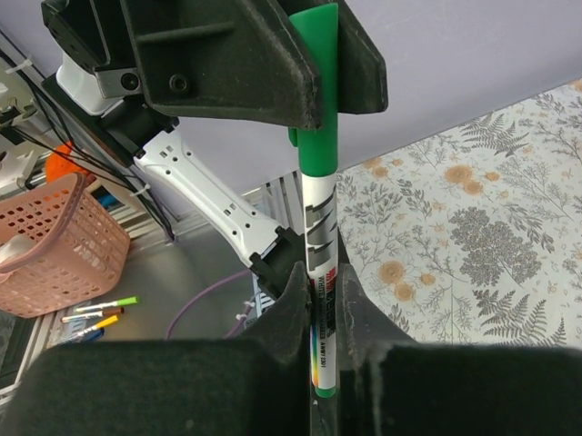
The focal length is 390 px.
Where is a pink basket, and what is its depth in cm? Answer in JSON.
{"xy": [67, 270], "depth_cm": 67.0}
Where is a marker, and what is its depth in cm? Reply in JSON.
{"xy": [314, 22], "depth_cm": 8.9}
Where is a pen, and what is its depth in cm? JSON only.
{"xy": [115, 311], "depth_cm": 70.7}
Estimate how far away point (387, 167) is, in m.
0.743
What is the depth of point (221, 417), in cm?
3.0
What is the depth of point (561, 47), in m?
0.742
